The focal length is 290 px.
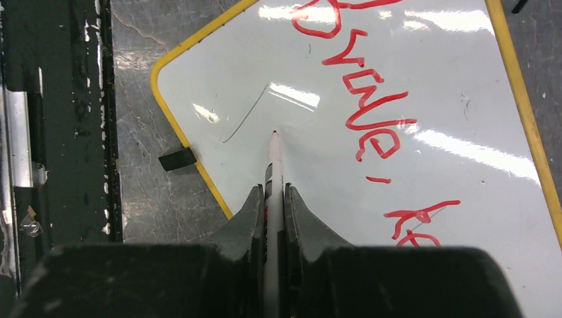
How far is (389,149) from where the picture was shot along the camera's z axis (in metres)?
0.180

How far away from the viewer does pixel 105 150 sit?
22.6 centimetres

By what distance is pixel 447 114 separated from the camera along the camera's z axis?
16.3 centimetres

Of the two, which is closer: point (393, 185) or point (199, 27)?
point (393, 185)

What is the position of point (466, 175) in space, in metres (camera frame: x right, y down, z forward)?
(0.114, 0.009, 0.173)

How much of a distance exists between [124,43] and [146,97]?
0.044m

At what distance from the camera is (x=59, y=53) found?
0.211 meters

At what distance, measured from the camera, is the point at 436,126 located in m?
0.167

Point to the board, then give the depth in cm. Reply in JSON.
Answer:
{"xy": [219, 93], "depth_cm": 19.8}

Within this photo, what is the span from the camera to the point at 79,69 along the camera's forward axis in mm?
216

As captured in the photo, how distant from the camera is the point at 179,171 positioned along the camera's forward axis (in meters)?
0.246

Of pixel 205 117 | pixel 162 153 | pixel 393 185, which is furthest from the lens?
pixel 162 153

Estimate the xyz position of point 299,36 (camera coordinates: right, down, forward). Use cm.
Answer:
(1.2, -7.4, 17.0)

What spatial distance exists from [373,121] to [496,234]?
107mm

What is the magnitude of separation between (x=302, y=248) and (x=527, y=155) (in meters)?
0.162

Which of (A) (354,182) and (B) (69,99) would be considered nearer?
(A) (354,182)

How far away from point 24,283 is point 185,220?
0.743 ft

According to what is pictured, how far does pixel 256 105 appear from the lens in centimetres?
19.3
